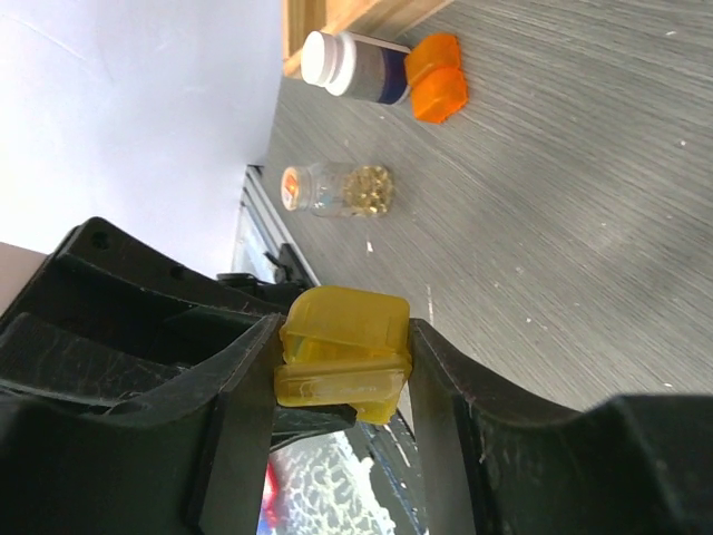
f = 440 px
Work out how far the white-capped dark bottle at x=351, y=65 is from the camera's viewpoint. about 13.4 inches
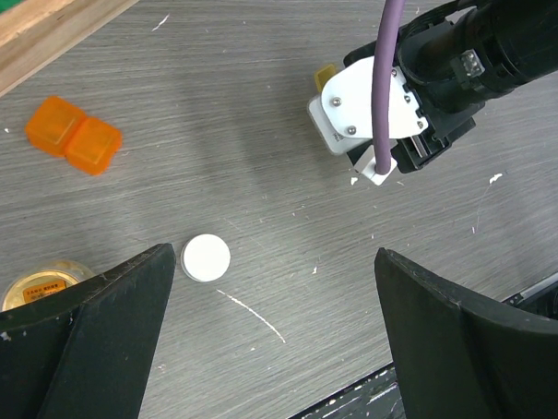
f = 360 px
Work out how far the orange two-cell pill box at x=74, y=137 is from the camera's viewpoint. about 10.3 inches
